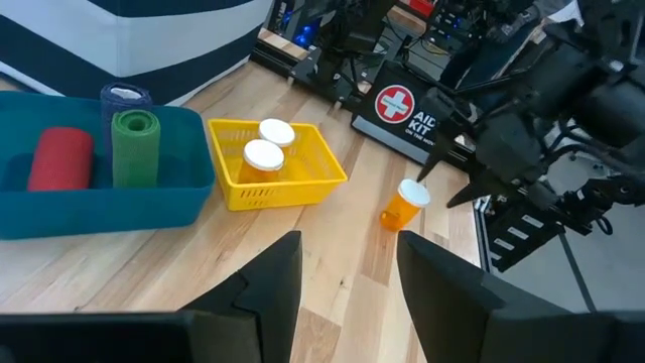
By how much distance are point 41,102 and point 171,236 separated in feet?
0.572

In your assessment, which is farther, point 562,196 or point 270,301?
point 562,196

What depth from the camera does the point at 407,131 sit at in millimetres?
595

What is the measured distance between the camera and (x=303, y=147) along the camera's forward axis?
47.8cm

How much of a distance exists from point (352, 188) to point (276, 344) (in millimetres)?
436

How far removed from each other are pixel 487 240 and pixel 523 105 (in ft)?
0.949

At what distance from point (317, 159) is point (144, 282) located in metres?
0.255

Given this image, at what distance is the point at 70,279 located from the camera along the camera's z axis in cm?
26.9

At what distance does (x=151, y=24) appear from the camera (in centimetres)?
31.6

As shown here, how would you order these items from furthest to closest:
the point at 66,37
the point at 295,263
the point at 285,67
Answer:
the point at 285,67, the point at 66,37, the point at 295,263

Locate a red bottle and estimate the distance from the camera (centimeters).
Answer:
(60, 159), 29.9 centimeters

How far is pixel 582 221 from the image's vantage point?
680 mm

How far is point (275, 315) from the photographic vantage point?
0.068 meters

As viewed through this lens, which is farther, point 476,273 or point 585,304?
point 585,304

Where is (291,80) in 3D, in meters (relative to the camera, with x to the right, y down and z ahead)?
(-0.066, -0.211, 0.658)

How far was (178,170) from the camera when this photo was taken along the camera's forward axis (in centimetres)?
38.9

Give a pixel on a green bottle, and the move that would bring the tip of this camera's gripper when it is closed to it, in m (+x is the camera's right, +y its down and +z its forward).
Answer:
(135,148), offset (-0.169, -0.050, 0.163)

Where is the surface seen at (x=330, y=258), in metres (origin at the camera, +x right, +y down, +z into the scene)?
(0.007, 0.088, 0.389)

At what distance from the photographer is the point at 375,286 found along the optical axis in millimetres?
386
